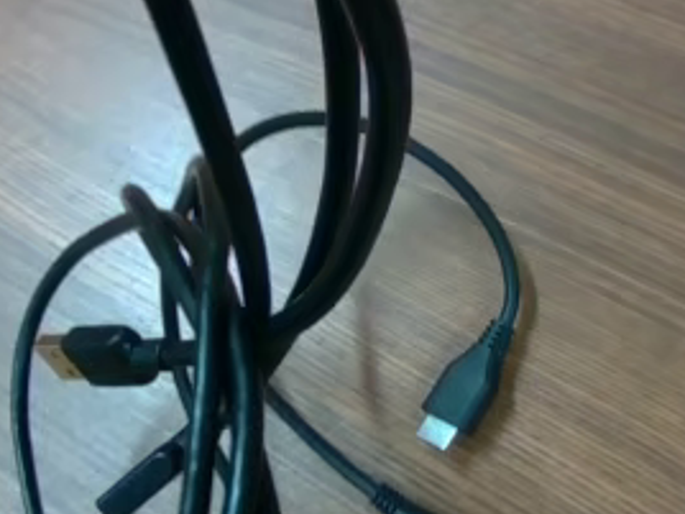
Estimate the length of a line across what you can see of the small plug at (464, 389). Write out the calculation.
Real size ≈ 5.1 cm
Edges: (433, 446), (501, 326)
Size in the image = √((501 − 433)² + (446 − 326)²) = 138 px
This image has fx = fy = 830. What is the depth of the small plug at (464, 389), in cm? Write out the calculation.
Distance from the camera = focal length × real size / size in the image = 830 × 5.1 / 138 = 30.7 cm
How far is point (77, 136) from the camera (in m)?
0.371
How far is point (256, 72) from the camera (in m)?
0.364
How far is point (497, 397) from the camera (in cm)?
30.5
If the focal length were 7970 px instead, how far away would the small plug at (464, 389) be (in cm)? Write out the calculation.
Distance from the camera = focal length × real size / size in the image = 7970 × 5.1 / 138 = 294.5 cm
